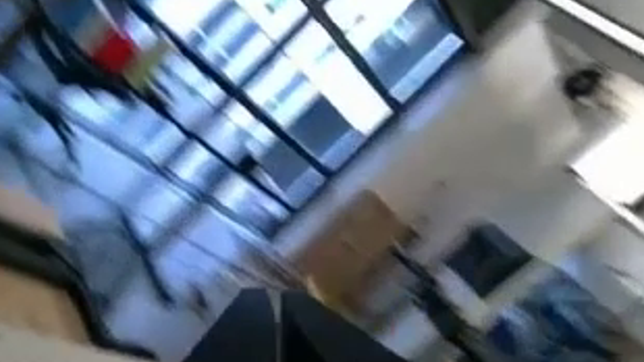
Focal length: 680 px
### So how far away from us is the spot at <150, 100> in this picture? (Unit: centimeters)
Maybe 257.5 centimeters.

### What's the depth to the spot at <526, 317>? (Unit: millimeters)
The spot at <526, 317> sits about 4128 millimeters away.

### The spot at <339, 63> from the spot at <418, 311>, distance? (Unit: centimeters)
Approximately 188.0 centimeters.

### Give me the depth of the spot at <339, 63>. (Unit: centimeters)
About 491.9 centimeters.

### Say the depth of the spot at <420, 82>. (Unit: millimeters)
Estimated at 5310 millimeters.

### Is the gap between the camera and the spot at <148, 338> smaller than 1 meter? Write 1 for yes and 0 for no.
0

